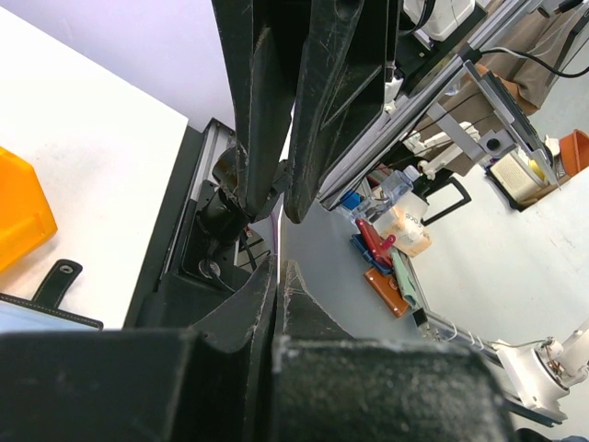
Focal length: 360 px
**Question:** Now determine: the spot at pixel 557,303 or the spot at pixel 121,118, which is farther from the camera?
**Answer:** The spot at pixel 557,303.

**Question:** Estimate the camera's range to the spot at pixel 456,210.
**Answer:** 104.8 in.

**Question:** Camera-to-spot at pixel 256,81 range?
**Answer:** 5.5 in.

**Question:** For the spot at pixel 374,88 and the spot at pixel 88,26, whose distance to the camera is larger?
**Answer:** The spot at pixel 88,26.

